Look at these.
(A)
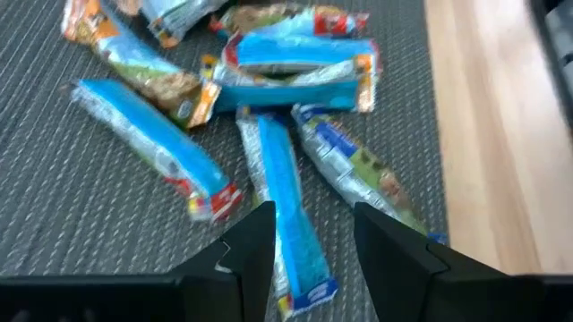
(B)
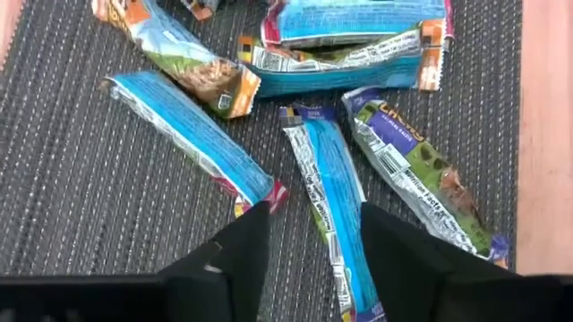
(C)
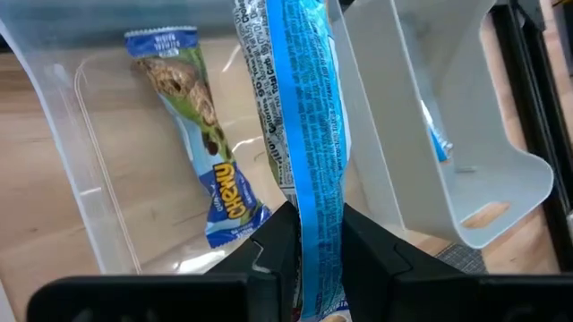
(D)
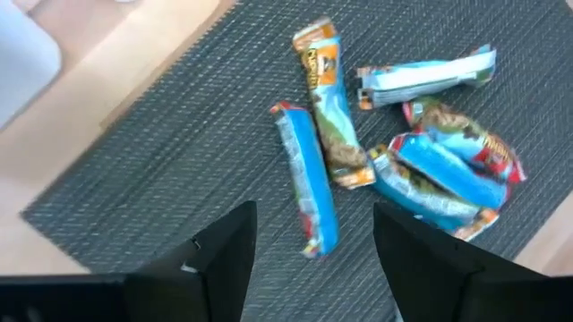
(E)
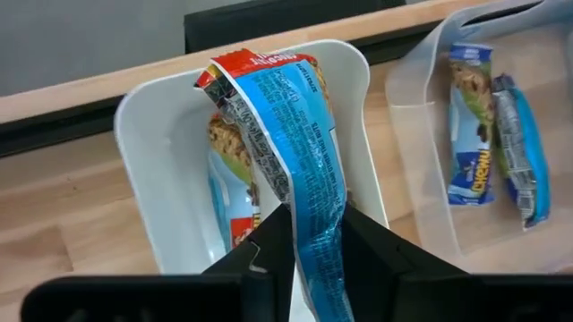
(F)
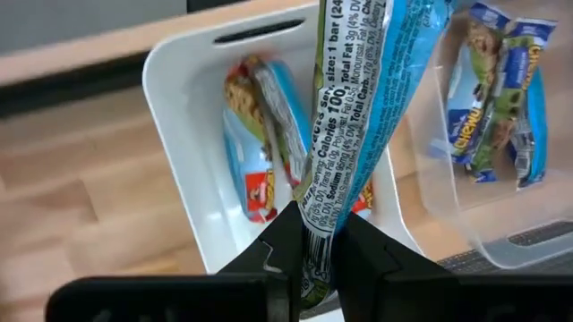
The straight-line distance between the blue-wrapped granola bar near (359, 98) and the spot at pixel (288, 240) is 3.9 cm.
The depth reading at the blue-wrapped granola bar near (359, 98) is 6.6 cm.
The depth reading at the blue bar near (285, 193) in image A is 17.7 cm.
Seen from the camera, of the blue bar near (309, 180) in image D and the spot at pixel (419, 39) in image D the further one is the spot at pixel (419, 39) in image D.
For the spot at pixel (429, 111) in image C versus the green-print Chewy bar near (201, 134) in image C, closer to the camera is the green-print Chewy bar near (201, 134) in image C.
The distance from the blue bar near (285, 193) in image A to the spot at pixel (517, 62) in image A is 27.9 cm.
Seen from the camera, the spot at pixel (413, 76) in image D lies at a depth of 23.8 cm.
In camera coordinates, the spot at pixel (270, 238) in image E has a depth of 7.5 cm.
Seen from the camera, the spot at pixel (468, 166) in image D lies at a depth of 26.2 cm.
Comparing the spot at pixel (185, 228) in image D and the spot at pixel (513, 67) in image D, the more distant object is the spot at pixel (513, 67) in image D.
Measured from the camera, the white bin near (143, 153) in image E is 15.9 cm away.
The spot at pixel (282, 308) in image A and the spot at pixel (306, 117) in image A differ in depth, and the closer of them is the spot at pixel (282, 308) in image A.
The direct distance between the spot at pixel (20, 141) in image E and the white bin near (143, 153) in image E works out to 12.6 cm.
